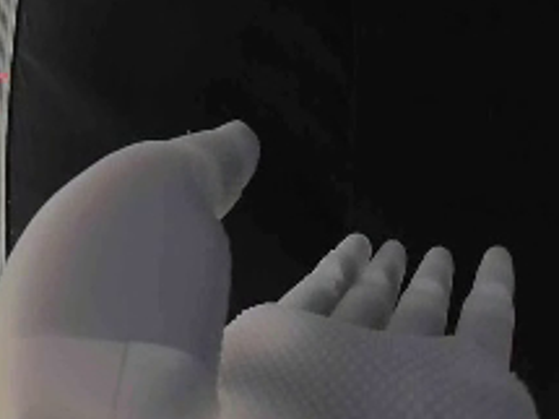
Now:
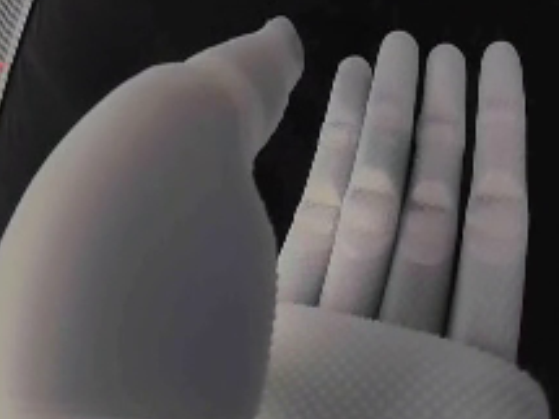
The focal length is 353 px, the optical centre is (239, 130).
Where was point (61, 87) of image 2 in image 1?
[61, 77]
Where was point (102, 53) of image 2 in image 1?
[93, 35]
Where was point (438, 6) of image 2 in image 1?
out of view
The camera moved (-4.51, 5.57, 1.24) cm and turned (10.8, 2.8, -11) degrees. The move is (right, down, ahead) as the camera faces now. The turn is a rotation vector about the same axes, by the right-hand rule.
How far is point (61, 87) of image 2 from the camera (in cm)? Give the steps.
In image 1: (61, 77)
Lens distortion: too large to triangulate
Depth ≈ 99.1 cm
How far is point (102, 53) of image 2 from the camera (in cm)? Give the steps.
In image 1: (93, 35)
Lens distortion: too large to triangulate
Depth ≈ 93.1 cm
